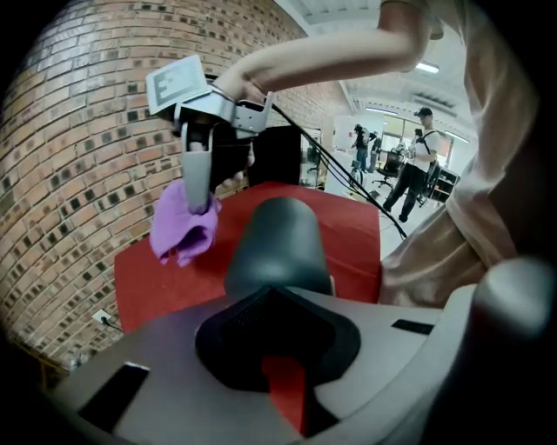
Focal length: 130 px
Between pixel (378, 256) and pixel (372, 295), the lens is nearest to pixel (372, 295).
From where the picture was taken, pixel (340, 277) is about 9.3 inches away.
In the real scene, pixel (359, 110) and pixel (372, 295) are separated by 241.3 inches, point to point.
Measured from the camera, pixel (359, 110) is 139.5 inches away.
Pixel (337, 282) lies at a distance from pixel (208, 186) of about 10.8 inches.
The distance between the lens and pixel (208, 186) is 5.8 inches.
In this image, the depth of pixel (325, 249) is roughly 12.0 inches.
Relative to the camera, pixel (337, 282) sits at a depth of 9.0 inches.
